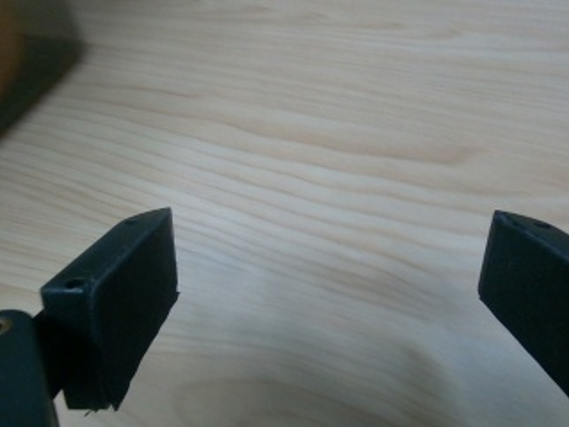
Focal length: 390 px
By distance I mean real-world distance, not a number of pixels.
Prompt: Can you measure the point at (x=310, y=287) to the point at (x=198, y=114)?
Response: About 10.6 cm

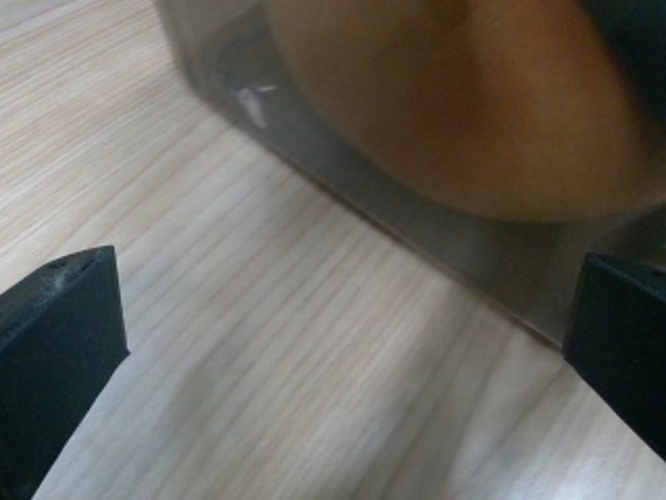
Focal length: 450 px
Prompt: Can you measure the point at (x=619, y=142) to the point at (x=28, y=380)?
Response: About 11.0 cm

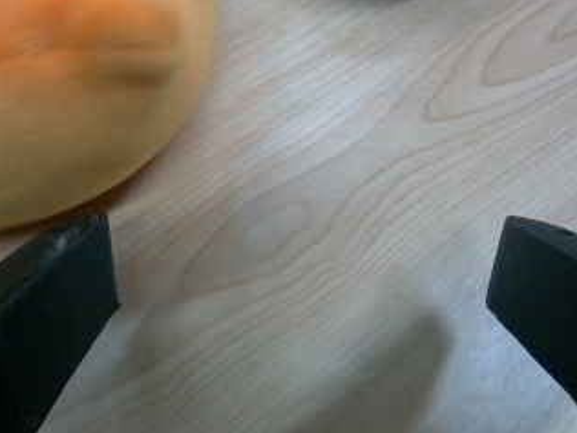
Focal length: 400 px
Prompt: Can you measure the point at (x=486, y=170) to the point at (x=234, y=223)?
Response: About 8.3 cm

